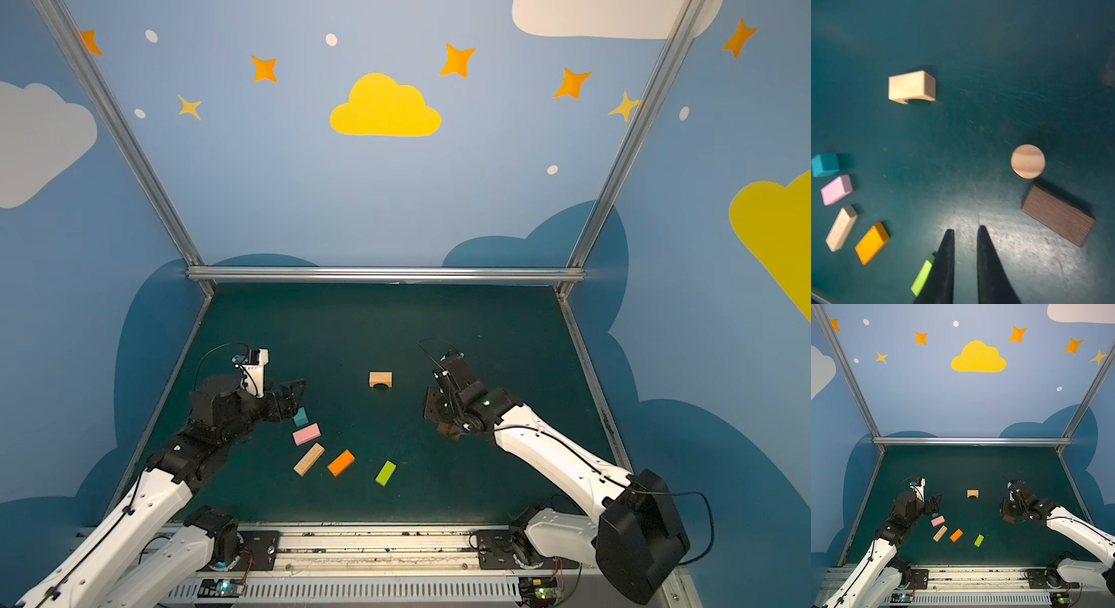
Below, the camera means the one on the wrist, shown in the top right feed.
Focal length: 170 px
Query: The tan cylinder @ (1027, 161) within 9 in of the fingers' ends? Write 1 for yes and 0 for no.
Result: 1
